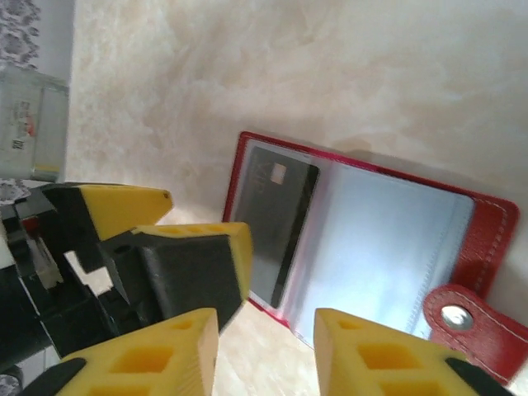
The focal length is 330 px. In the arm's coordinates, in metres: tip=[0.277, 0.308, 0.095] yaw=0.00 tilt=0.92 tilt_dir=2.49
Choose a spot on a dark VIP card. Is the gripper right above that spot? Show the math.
Dark VIP card: at (279, 181)
Going straight down, the gripper lands at: (392, 283)
Offset right in the image ≈ -0.069 m
Offset up in the image ≈ 0.053 m
Image right, in the arm's axes = (cos(yaw), sin(yaw)) = (cos(0.00), sin(0.00)) = (1.000, 0.000)
Image up, in the arm's axes = (-sin(yaw), cos(yaw)) = (0.000, 1.000)
Move = offset right * image right + offset up * image up = -0.069 * (1.000, 0.000) + 0.053 * (0.000, 1.000) = (-0.069, 0.053) m
Target = tip + move = (0.277, 0.308) + (-0.069, 0.053) = (0.208, 0.361) m
Length of the move = sqrt((-0.069)^2 + 0.053^2) = 0.087 m
Lined up (within 0.02 m)? 0.087 >= 0.02, so no
